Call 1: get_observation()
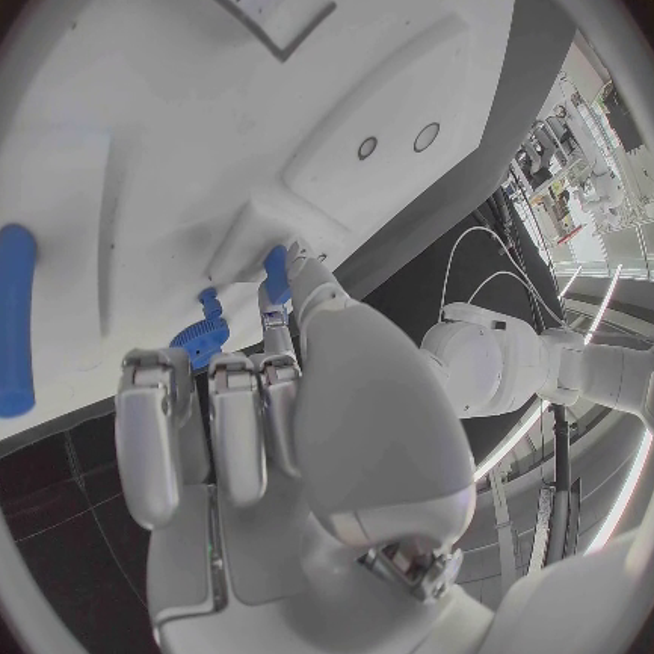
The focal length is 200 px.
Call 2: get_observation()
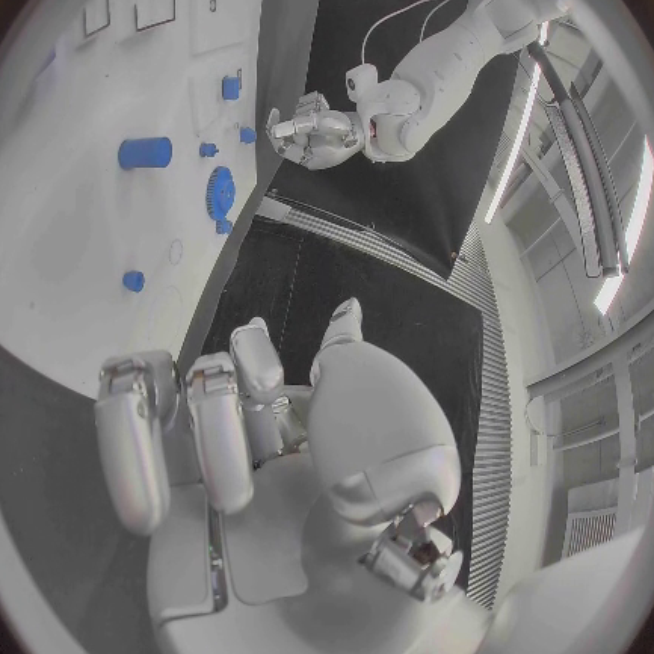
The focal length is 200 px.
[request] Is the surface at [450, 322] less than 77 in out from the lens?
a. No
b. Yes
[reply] b
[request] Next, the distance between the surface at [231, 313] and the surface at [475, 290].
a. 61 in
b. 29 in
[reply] a
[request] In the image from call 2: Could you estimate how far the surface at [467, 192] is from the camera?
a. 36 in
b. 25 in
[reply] a
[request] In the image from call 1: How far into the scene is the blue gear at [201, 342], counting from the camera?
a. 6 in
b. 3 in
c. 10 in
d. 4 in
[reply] a
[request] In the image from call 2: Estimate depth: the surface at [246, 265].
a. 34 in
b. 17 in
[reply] a
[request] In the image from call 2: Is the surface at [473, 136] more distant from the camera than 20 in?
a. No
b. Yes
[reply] b
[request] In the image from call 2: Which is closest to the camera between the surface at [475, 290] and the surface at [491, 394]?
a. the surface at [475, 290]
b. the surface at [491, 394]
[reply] b
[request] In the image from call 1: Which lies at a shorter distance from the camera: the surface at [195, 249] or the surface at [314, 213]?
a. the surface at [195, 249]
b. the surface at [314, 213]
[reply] a
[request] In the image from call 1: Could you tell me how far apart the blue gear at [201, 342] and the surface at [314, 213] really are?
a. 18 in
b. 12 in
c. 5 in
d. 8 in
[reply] c
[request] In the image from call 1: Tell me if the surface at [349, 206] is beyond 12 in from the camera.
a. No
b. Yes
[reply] a
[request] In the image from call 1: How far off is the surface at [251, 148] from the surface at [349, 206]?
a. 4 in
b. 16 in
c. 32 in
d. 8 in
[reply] a
